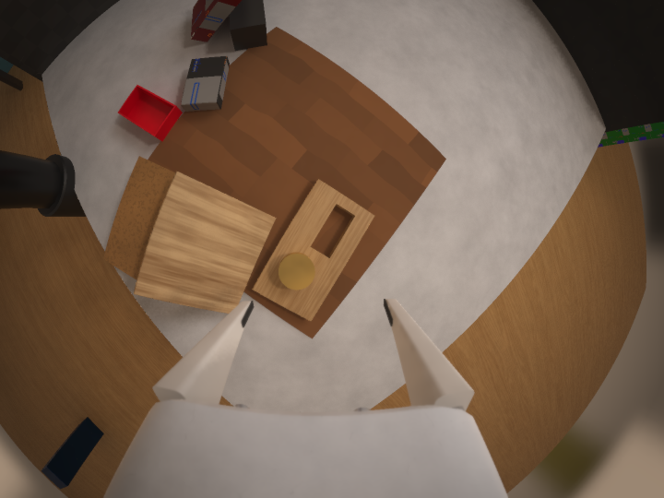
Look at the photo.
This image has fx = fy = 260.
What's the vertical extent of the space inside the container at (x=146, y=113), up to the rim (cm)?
2.0
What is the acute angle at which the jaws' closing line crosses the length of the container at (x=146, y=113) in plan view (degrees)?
34
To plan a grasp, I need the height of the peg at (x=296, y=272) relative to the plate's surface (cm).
1.6
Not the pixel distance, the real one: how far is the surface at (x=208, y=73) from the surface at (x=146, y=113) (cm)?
9.7
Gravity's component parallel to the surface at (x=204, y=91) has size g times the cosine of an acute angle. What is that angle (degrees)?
90
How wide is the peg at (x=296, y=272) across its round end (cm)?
3.8
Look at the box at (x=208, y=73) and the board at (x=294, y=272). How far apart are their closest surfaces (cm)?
14.7
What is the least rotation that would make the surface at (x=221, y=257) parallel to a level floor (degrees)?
36
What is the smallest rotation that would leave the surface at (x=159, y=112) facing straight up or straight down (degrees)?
0
